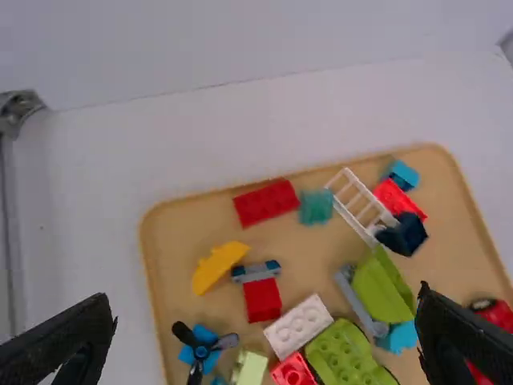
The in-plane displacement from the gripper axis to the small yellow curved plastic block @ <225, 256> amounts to 3.6 cm left and 10.6 cm down.
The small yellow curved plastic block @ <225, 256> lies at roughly 29.2 cm from the camera.
